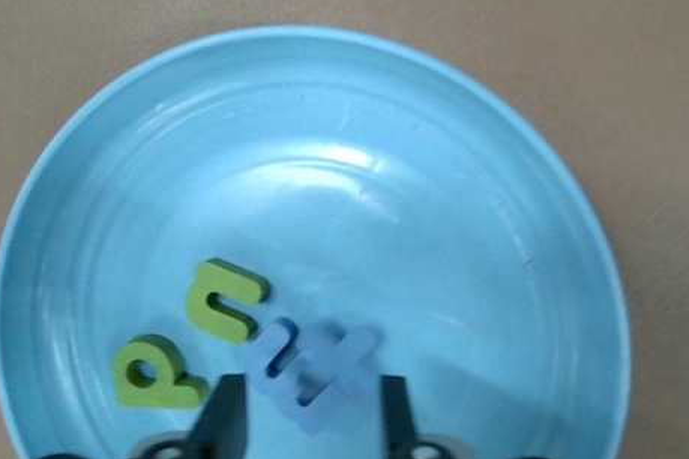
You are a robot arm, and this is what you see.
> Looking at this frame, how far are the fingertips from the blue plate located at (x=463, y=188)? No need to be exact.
Distance from the claw tips to the blue plate located at (x=463, y=188) is estimated at 3in.
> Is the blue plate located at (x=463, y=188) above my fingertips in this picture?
Yes.
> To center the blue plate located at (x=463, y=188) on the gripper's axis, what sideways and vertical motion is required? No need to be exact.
Aligning the claw with the blue plate located at (x=463, y=188) in the end effector's frame takes 2in to the right and 3in up.
